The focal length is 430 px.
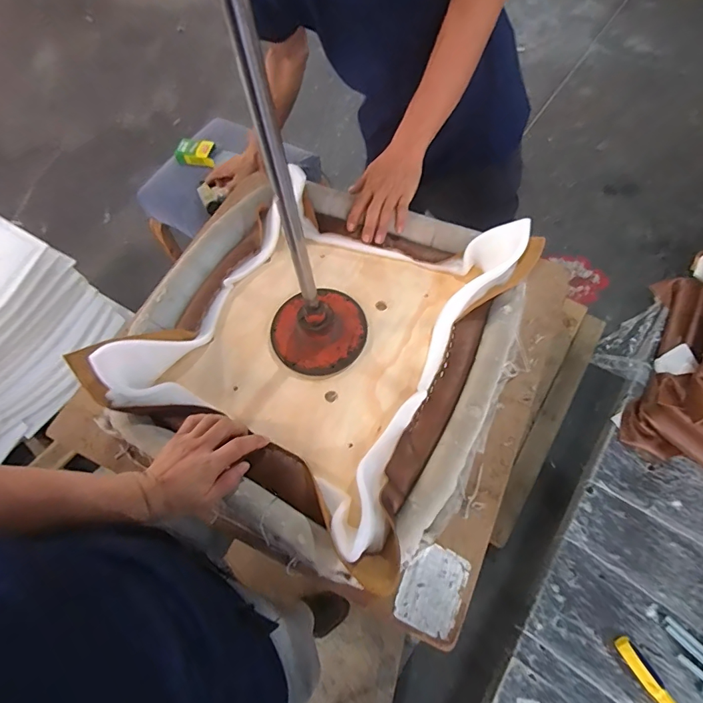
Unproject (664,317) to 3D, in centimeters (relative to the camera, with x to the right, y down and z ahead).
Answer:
(74.7, -8.0, 103.7)

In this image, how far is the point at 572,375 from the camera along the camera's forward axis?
1.655m

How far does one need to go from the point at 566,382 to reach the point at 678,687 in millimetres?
1060

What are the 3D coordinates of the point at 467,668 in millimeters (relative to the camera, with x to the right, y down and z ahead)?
(360, 981, 1346)

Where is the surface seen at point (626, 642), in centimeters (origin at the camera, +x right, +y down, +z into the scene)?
(47.6, 50.3, 75.2)

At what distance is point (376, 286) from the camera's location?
28.22 inches

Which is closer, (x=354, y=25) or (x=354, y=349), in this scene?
(x=354, y=349)

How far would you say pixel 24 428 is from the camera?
1594 mm

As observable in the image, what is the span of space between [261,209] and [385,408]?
420 millimetres

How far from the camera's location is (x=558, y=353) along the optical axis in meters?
1.693

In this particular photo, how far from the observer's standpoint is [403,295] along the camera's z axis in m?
0.702

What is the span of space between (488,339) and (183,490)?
459 mm

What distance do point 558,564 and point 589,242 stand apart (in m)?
1.771

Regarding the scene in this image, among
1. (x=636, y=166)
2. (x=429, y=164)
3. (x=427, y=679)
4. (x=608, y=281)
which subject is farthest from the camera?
(x=636, y=166)

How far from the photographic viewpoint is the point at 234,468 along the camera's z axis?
55.6 centimetres

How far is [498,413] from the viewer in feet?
2.141

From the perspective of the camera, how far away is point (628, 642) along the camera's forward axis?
2.459 feet

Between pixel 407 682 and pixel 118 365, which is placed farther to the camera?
pixel 407 682

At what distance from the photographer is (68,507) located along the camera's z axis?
445 millimetres

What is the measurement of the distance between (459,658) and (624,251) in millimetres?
1864

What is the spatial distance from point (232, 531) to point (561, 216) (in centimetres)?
219.8

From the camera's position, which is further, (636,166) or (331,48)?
(636,166)

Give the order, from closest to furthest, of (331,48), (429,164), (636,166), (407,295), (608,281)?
(407,295) → (331,48) → (429,164) → (608,281) → (636,166)
